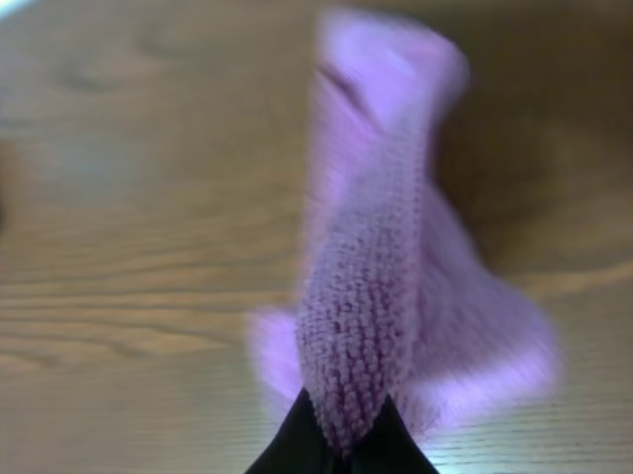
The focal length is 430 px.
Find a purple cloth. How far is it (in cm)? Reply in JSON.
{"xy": [433, 360], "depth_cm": 22.4}
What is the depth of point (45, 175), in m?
0.37
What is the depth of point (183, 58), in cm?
32.7
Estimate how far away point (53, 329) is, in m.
0.35
